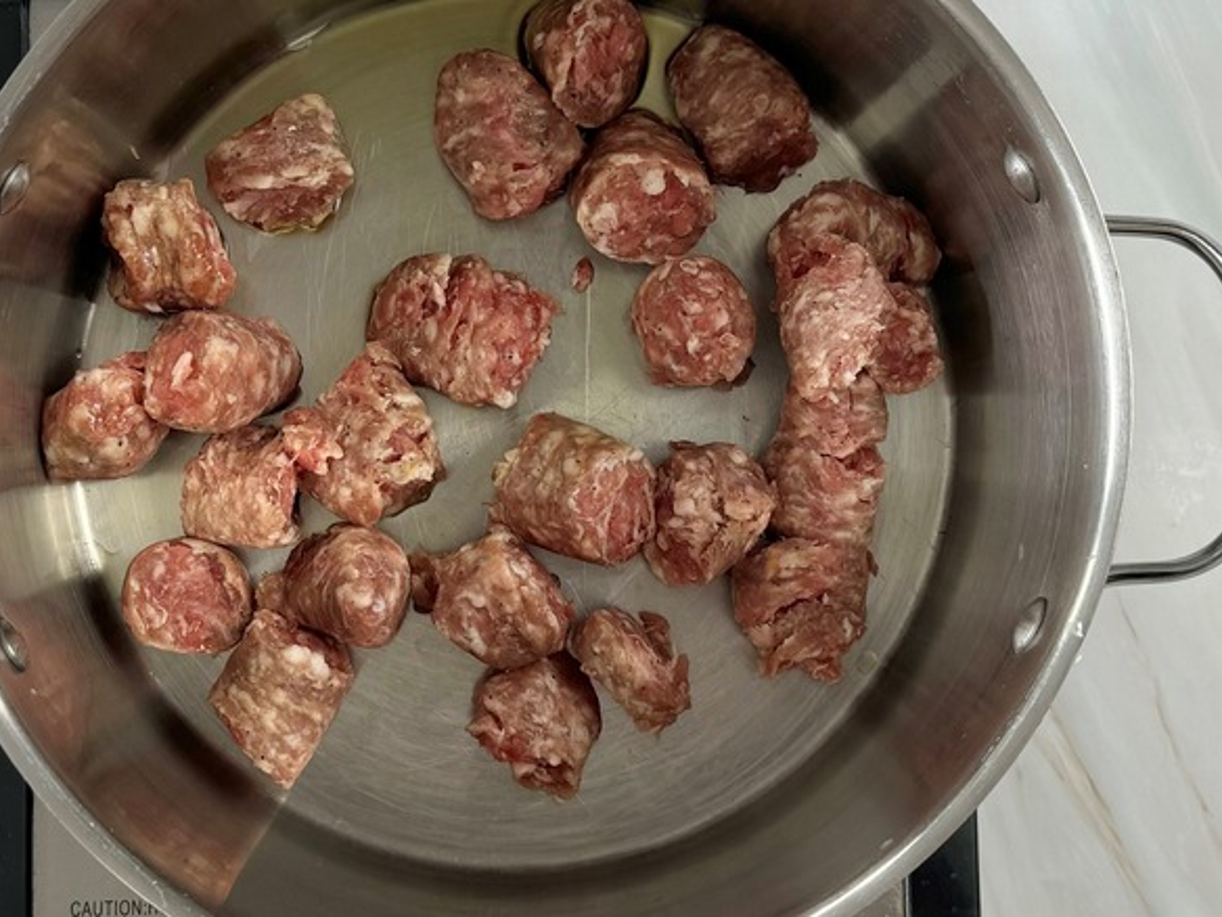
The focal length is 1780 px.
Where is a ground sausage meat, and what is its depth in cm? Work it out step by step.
Pixel: (463, 327)
Opposite edges: (373, 296), (540, 354)
Apparent size = √((540 − 373)² + (354 − 296)²) = 177 px
Physical size ≈ 4.9 cm
Distance from the camera = focal length × physical size ÷ apparent size = 1780 × 4.9 ÷ 177 = 49.3 cm
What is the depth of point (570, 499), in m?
0.48
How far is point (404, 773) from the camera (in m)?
0.51
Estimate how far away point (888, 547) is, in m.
0.52
